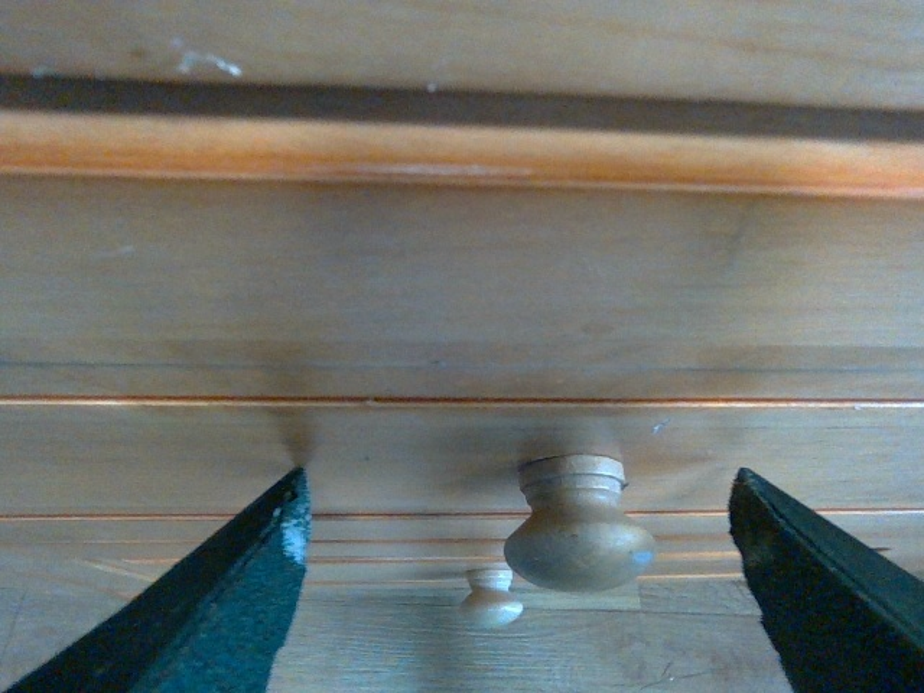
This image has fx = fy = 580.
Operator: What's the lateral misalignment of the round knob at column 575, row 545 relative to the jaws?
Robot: 10 mm to the right
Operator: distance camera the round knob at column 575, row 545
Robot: 90 mm
